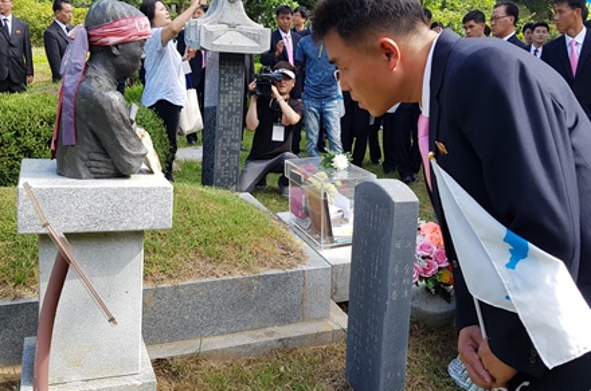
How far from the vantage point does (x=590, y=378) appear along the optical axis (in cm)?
139

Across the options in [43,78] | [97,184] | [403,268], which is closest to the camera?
[97,184]

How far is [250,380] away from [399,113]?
5.17 metres

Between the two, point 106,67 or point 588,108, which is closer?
point 106,67

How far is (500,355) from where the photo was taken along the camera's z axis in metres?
1.36

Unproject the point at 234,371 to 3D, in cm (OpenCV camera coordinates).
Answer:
(-33, 95, 357)

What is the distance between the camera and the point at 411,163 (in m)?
8.15

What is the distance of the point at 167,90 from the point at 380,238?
3.86 meters

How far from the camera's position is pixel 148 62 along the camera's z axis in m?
6.52

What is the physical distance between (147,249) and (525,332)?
2781mm

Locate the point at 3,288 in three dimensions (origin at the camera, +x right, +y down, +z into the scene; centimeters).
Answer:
(-149, 47, 339)

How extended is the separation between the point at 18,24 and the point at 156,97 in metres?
4.21

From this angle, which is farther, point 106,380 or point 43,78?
point 43,78

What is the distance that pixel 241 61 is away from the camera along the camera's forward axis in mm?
6579

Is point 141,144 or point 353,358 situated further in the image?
point 353,358

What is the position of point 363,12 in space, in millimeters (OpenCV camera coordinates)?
(154, -414, 1476)

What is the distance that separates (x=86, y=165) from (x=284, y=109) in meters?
3.98

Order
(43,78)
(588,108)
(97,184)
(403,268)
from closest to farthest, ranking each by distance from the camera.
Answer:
(97,184), (403,268), (588,108), (43,78)

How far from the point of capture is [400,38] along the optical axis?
1490 mm

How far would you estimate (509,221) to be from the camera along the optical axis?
1.27 m

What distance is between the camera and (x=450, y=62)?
4.53 ft

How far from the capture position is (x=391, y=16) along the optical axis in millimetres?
1469

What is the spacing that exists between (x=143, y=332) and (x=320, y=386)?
998mm
